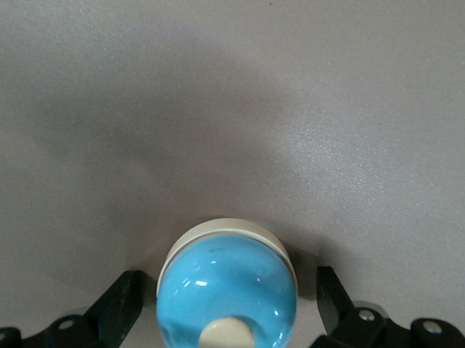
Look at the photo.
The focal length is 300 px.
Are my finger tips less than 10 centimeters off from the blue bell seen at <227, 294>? Yes
